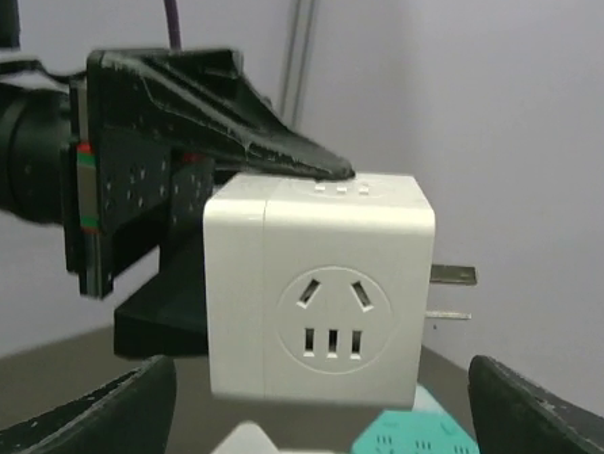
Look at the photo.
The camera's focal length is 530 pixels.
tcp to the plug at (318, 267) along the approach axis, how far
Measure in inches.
0.5 inches
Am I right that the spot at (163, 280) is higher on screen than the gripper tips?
yes
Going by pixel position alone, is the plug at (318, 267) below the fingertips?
no
